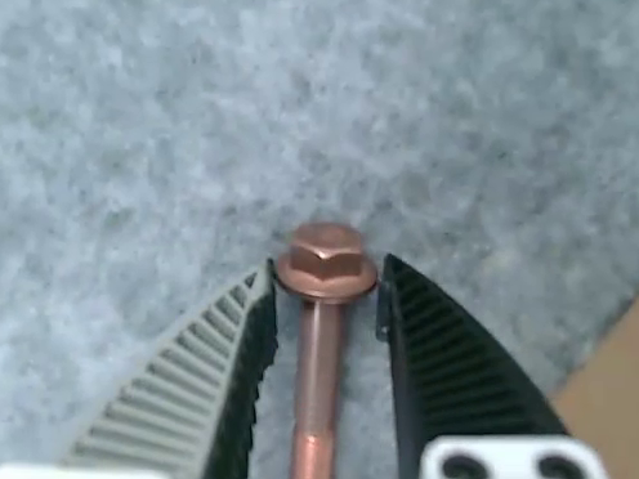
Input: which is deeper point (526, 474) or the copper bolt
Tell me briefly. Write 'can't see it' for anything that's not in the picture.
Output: The copper bolt is the more distant one.
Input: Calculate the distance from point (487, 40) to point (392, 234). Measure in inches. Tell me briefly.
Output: roughly 1.7 inches
